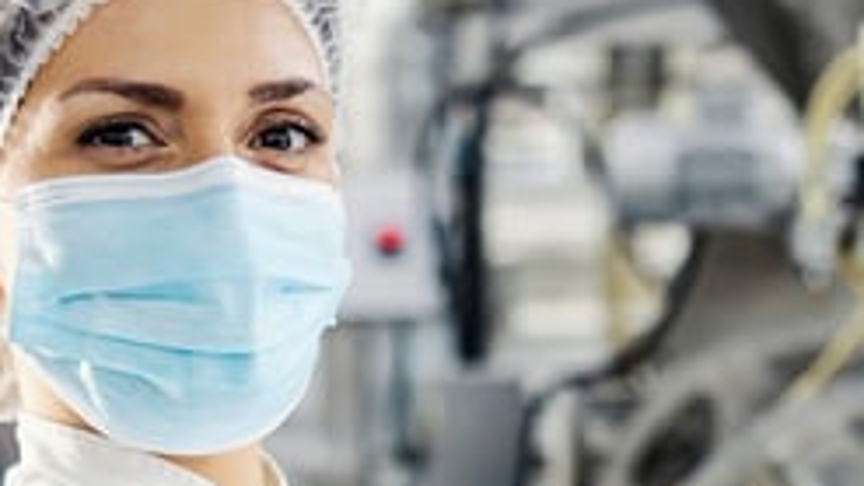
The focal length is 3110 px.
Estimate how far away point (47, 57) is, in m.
1.24
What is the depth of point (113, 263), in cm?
123.3
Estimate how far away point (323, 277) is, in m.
1.29
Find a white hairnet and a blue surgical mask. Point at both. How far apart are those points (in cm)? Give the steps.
White hairnet: at (47, 8), depth ~ 122.9 cm
Blue surgical mask: at (180, 298), depth ~ 125.3 cm
Difference in the image plane ~ 12.3 cm
Depth difference = 125.3 - 122.9 = 2.4 cm
Distance = sqrt(difference in the image plane**2 + depth difference**2) = sqrt(12.3**2 + 2.4**2) = 12.5 cm
